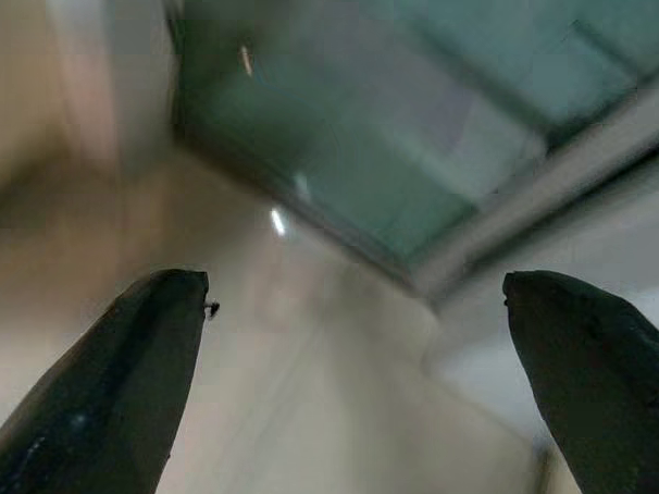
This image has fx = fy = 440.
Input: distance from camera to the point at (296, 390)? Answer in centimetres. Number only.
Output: 82.0
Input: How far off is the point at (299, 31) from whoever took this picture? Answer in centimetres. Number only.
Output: 77.7
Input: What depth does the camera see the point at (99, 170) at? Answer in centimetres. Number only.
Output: 85.7
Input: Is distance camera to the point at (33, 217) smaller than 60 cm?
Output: No
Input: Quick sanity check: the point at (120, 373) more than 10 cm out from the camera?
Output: No
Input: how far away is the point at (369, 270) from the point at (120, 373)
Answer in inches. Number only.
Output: 34.8
